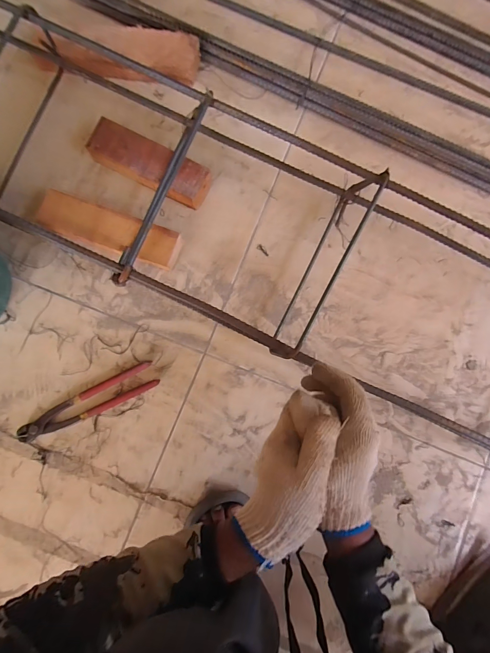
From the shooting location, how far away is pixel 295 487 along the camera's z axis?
27.8cm

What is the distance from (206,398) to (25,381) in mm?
297

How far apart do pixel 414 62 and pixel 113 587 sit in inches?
35.40

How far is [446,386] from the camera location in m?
0.54

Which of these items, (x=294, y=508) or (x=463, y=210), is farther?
(x=463, y=210)

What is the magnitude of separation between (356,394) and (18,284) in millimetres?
559

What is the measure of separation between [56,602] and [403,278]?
2.003 feet

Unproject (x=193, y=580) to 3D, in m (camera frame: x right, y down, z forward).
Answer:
(-0.044, 0.215, 0.267)

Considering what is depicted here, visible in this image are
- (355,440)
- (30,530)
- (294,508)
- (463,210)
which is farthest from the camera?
(463,210)

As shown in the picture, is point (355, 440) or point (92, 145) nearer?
point (355, 440)

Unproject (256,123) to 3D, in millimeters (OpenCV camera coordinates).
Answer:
(16, -285, 444)

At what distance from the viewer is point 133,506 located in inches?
19.98

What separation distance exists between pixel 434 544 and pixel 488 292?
1.427 ft

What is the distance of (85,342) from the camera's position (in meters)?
0.53

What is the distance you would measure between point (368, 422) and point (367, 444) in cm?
2.1

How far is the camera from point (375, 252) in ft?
1.83

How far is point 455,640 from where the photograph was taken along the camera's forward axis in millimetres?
476

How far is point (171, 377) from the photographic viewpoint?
20.72 inches

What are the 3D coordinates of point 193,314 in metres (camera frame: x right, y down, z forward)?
(-0.088, -0.020, 0.536)

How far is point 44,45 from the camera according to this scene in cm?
49.3

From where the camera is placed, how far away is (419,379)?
54.2cm

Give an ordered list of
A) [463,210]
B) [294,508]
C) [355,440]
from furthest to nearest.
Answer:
[463,210] → [355,440] → [294,508]

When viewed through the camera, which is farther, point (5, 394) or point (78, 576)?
point (5, 394)
